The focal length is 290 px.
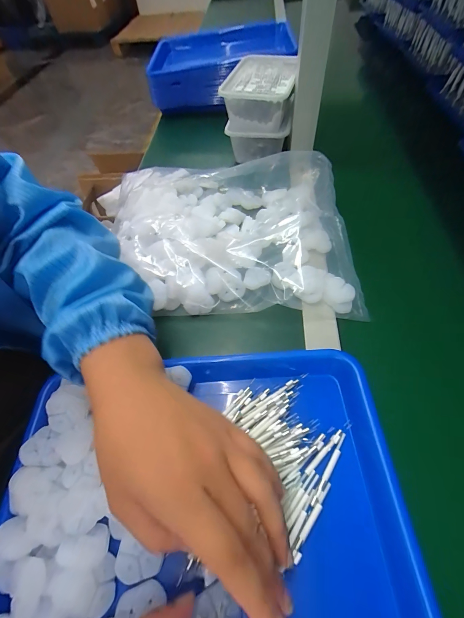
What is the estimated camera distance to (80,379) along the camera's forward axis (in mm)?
242

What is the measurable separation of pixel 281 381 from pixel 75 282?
0.721ft

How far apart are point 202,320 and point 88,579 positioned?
0.831 feet

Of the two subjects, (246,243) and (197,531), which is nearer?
(197,531)

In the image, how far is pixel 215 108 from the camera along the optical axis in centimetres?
61.9

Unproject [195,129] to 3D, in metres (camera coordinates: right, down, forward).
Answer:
(-0.081, -0.394, 0.632)

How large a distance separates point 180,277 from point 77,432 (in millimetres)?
196

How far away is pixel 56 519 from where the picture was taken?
0.233m

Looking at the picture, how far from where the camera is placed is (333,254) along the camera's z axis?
408mm

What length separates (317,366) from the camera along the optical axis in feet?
1.007

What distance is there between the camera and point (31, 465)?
0.254 m

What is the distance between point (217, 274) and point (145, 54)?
232.3 centimetres

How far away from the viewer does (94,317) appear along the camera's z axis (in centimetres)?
22.4

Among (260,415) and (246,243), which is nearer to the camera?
(260,415)

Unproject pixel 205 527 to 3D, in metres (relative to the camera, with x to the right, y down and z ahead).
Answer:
(-0.015, 0.127, 0.168)

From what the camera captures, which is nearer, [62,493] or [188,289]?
[62,493]

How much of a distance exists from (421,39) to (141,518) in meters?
1.220

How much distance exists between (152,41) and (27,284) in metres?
2.437

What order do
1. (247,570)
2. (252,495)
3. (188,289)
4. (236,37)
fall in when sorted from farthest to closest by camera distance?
(236,37)
(188,289)
(252,495)
(247,570)

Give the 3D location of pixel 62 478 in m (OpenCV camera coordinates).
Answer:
(-0.147, 0.147, 0.249)

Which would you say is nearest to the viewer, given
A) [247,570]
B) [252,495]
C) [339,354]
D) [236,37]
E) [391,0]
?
[247,570]

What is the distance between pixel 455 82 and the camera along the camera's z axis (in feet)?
2.076

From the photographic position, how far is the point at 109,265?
0.256 meters
